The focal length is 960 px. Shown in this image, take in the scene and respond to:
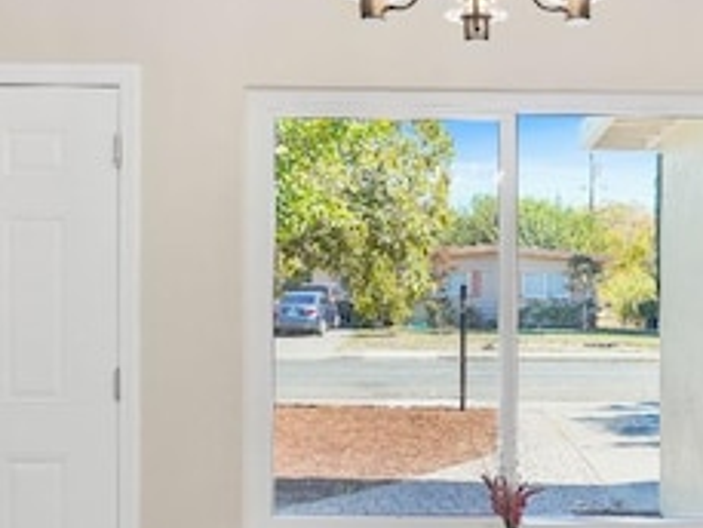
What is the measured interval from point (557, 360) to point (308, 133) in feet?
3.77

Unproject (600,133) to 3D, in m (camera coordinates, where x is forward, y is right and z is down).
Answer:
(3.26, 0.86, -0.45)

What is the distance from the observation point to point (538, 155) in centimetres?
329

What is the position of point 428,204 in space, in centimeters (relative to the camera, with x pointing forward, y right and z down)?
(333, 28, -20)

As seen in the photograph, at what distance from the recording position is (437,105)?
10.8 ft

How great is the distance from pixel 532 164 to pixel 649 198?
427 millimetres

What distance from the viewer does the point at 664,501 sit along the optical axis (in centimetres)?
322

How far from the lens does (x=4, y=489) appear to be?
3.35 meters

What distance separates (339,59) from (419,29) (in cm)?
28

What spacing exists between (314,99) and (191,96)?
0.39 m

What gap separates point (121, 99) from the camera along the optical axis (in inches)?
132

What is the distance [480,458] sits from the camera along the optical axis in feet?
10.8

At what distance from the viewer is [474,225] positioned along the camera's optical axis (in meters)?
3.31

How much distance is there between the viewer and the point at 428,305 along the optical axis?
10.9 ft

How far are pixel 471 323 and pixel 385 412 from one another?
43 centimetres

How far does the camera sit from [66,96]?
3.38 m

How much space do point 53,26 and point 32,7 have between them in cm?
9

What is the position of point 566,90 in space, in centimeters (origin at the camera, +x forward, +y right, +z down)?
(320, 73, -58)
